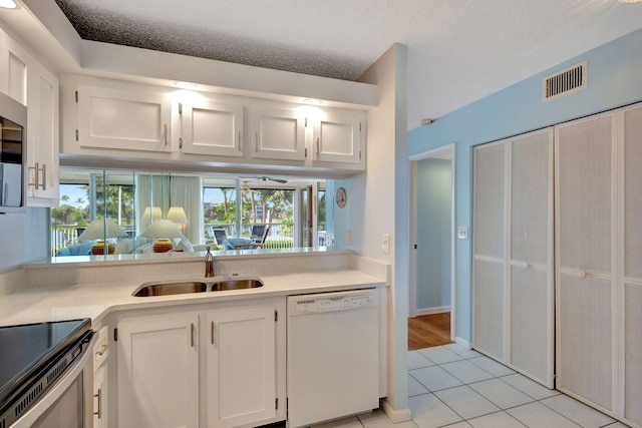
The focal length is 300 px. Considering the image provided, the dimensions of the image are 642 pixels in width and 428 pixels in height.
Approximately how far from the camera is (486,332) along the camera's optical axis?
2.90 meters

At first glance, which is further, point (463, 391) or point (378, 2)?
point (463, 391)

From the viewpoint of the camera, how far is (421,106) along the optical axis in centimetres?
313

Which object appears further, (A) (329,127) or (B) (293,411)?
(A) (329,127)

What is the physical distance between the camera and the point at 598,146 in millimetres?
2041

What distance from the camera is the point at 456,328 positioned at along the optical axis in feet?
10.5

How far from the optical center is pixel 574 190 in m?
2.18

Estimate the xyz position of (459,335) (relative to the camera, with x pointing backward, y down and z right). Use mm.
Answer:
(-3172, 1289, 1475)

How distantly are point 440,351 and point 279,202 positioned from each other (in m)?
5.40

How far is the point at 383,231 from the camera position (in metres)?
2.16

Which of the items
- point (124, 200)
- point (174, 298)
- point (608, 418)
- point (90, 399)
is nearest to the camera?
point (90, 399)

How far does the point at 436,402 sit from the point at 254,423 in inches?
52.0

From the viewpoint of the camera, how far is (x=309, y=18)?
5.83ft

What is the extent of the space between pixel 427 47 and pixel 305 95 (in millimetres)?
919

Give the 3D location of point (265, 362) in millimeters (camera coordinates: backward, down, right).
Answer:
(-1804, 896, -336)

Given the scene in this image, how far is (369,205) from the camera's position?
236 centimetres

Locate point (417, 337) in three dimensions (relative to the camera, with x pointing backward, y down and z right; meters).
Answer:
(-3.37, 1.39, 1.09)

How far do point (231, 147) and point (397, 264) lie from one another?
139 centimetres

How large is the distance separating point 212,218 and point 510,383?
239 inches

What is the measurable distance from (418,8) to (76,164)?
2.34m

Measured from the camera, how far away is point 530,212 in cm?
249

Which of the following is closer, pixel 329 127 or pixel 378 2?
pixel 378 2

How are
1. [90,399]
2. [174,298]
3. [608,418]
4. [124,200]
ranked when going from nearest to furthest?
[90,399] < [174,298] < [608,418] < [124,200]
